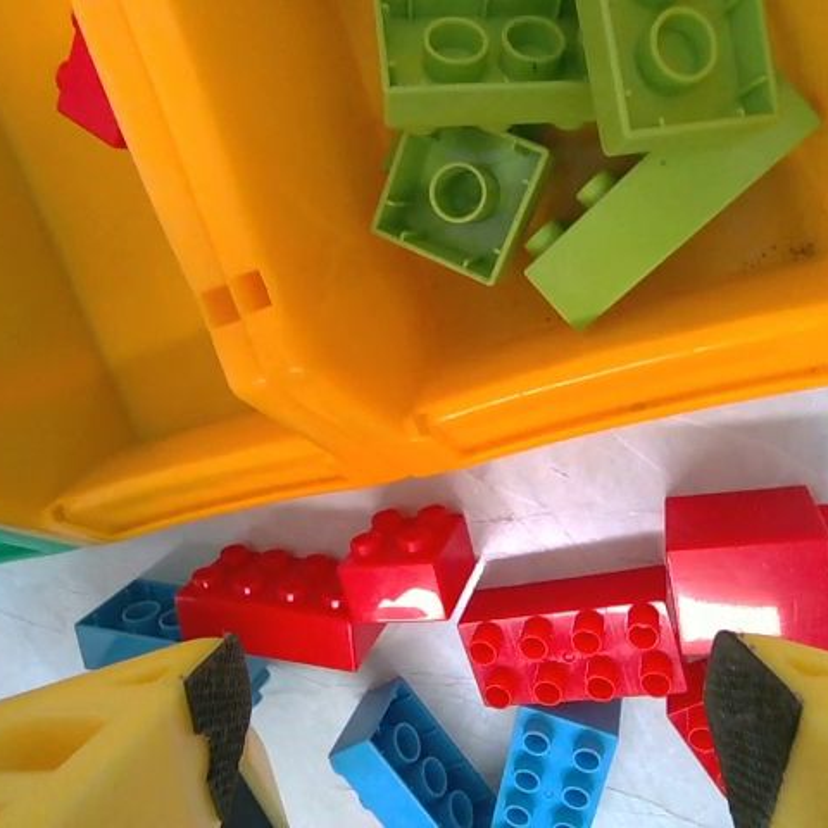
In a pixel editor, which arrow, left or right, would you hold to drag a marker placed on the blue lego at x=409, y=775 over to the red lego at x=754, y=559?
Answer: Right
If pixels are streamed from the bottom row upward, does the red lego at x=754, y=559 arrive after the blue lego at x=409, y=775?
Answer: Yes
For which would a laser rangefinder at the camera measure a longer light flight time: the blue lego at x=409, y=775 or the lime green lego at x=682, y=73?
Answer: The blue lego
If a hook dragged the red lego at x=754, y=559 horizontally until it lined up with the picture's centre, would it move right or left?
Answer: Left
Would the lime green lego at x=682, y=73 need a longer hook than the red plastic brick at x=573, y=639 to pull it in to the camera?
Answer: No
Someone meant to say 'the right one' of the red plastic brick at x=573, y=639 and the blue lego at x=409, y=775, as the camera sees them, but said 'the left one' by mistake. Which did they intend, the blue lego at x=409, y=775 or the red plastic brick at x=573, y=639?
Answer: The red plastic brick
